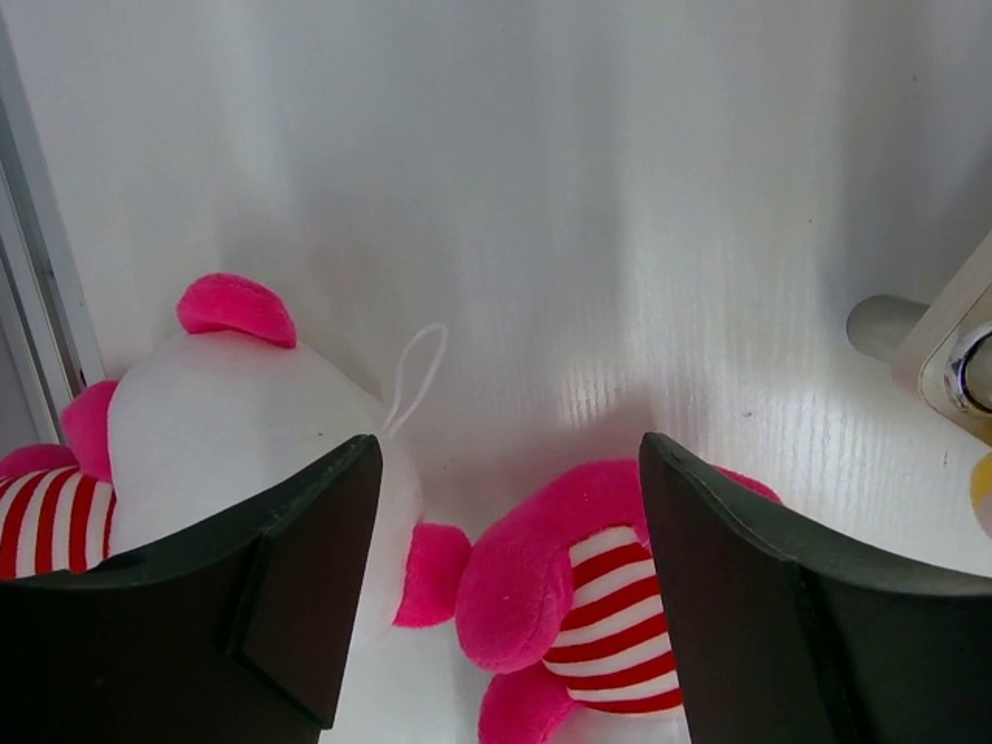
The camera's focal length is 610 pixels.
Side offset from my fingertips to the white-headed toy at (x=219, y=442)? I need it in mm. Left 84 millimeters
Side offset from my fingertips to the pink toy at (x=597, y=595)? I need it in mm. Right 31 millimeters
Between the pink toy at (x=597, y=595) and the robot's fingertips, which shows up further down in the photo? The pink toy at (x=597, y=595)
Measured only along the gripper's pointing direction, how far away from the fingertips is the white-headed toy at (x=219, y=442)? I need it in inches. 0.6 inches
